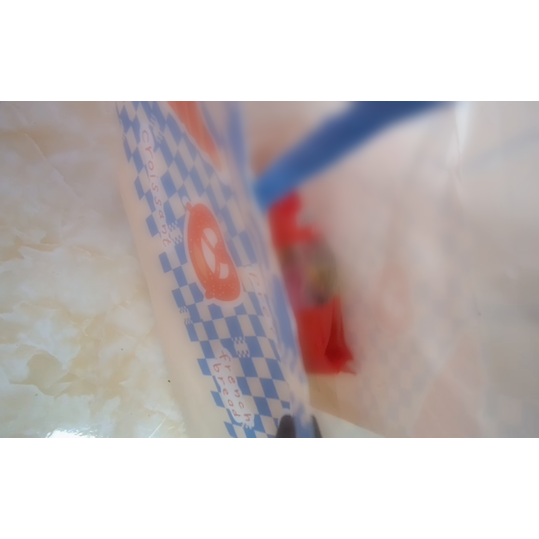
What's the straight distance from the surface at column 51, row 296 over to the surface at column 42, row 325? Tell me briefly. Straight line: 2.4 centimetres.
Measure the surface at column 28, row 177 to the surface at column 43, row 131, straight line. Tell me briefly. That's roughly 4.5 centimetres.
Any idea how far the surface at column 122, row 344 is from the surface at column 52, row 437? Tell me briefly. Around 8.5 centimetres.
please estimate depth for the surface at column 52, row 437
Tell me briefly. I'd estimate 25.6 centimetres.
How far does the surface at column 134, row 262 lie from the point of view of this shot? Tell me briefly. 29.5 centimetres, roughly.
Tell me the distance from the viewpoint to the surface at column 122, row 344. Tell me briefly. Its depth is about 28.2 centimetres.
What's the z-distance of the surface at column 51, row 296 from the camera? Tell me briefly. The depth is 27.1 centimetres.
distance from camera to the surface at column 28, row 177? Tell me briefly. I'd estimate 27.9 centimetres.
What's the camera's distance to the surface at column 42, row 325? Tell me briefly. Close to 26.6 centimetres.
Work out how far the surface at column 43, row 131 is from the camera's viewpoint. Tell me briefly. Somewhere near 28.9 centimetres.
